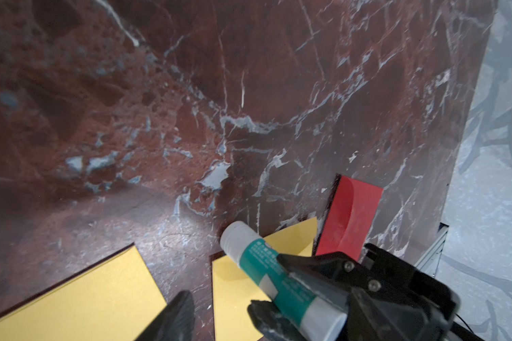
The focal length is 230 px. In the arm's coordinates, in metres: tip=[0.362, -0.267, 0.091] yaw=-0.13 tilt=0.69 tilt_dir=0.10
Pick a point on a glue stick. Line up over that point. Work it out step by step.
Glue stick: at (276, 276)
Going straight down, the gripper lands at: (198, 223)
Gap right in the image: about 0.022 m
Gap up in the image: about -0.016 m
Image right, in the arm's axes = (cos(yaw), sin(yaw)) = (cos(-0.13), sin(-0.13)) = (0.992, -0.130)
Image up, in the arm's axes = (-sin(yaw), cos(yaw)) = (0.130, 0.992)
Move = gap right * image right + gap up * image up = 0.022 * (0.992, -0.130) + (-0.016) * (0.130, 0.992) = (0.020, -0.019) m
New position = tip + move = (0.362, -0.267) + (0.020, -0.019) = (0.382, -0.286) m
Distance to move = sqrt(0.020^2 + (-0.019)^2) = 0.028 m
Lined up already (within 0.02 m)? 0.028 >= 0.02, so no
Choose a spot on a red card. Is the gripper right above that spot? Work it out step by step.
Red card: at (348, 217)
Going straight down, the gripper lands at: (198, 223)
Gap right in the image: about 0.167 m
Gap up in the image: about -0.049 m, ignoring height (the point only appears above the landing spot because of the viewpoint)
Image right, in the arm's axes = (cos(yaw), sin(yaw)) = (cos(-0.13), sin(-0.13)) = (0.992, -0.130)
Image up, in the arm's axes = (-sin(yaw), cos(yaw)) = (0.130, 0.992)
Move = gap right * image right + gap up * image up = 0.167 * (0.992, -0.130) + (-0.049) * (0.130, 0.992) = (0.159, -0.070) m
New position = tip + move = (0.362, -0.267) + (0.159, -0.070) = (0.521, -0.337) m
Distance to move = sqrt(0.159^2 + (-0.070)^2) = 0.174 m
Lined up (within 0.02 m)? 0.174 >= 0.02, so no
